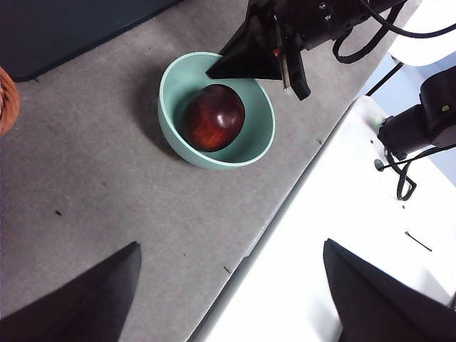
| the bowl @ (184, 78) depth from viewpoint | 326 millimeters |
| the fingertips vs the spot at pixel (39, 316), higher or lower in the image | higher |
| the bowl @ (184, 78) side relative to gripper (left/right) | left |
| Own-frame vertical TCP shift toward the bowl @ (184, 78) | up |
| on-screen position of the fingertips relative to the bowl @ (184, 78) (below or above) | below |
